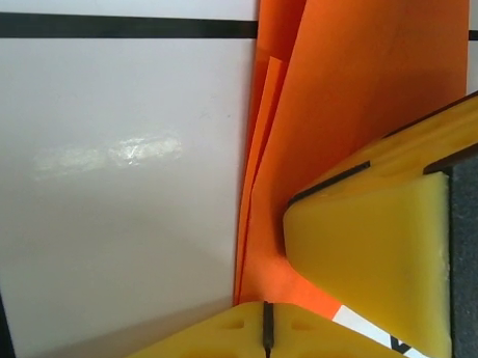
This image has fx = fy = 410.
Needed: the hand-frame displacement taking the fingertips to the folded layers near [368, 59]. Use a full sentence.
From the current fingertip position, the folded layers near [368, 59] is reached by moving 2.9 cm to the right, 5.0 cm up and 5.1 cm forward.

